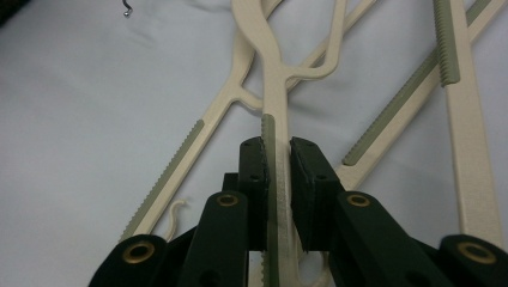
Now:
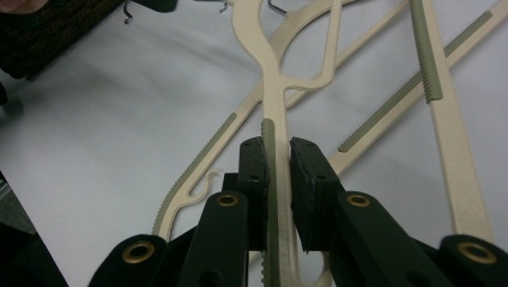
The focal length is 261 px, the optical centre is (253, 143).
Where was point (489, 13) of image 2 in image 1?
out of view
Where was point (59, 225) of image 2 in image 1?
out of view
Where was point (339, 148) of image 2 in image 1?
[344, 161]
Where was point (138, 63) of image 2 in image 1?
[72, 59]
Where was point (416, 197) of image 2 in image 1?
[450, 221]
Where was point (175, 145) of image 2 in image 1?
[126, 167]
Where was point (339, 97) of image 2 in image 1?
[335, 90]
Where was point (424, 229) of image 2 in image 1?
hidden
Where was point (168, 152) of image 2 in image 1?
[117, 178]
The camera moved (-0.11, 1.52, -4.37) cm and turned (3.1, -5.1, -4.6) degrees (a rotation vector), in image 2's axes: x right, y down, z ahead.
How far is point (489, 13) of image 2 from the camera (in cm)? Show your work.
Same point in image 1: out of view, so can't triangulate
Depth ≈ 18.2 cm
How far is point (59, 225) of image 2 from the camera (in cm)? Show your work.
Same point in image 1: out of view, so can't triangulate
Depth ≈ 18.6 cm
